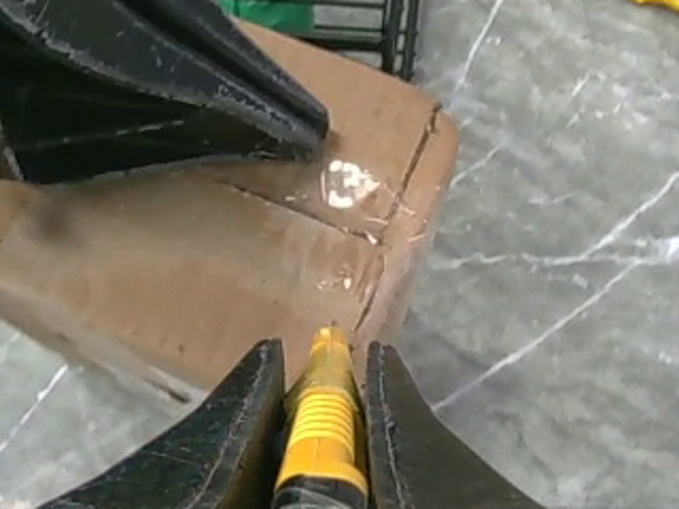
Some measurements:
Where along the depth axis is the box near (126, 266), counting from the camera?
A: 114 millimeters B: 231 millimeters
B
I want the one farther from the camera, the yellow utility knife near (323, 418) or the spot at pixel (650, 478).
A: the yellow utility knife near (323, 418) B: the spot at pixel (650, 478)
B
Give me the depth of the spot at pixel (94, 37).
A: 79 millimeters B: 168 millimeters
B
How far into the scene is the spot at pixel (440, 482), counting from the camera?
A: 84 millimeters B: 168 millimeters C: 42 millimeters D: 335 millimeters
A
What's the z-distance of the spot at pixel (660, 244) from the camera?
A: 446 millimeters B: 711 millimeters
A
